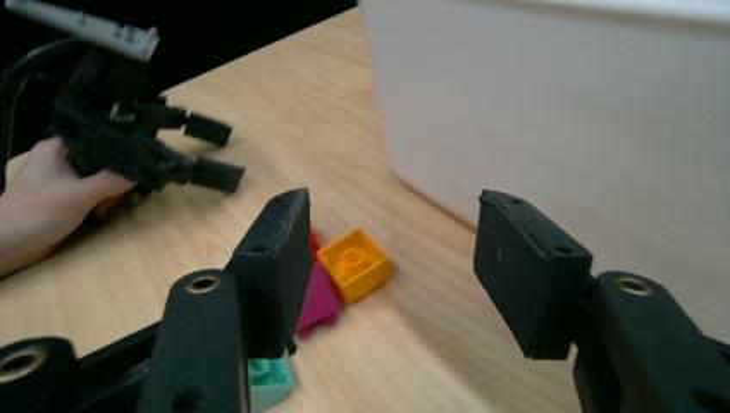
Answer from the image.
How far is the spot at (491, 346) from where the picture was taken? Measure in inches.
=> The camera is separated from the spot at (491, 346) by 7.5 inches.
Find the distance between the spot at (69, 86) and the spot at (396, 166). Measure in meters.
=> The 3D distance between the spot at (69, 86) and the spot at (396, 166) comes to 0.232 meters.
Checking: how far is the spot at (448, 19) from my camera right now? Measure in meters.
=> The spot at (448, 19) appears at a camera distance of 0.158 meters.
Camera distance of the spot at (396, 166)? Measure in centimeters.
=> Looking through the camera, the spot at (396, 166) is about 27.2 centimeters away.
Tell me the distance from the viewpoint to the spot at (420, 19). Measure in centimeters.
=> The distance between the lens and the spot at (420, 19) is 17.0 centimeters.
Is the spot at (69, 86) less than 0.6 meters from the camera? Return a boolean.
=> true
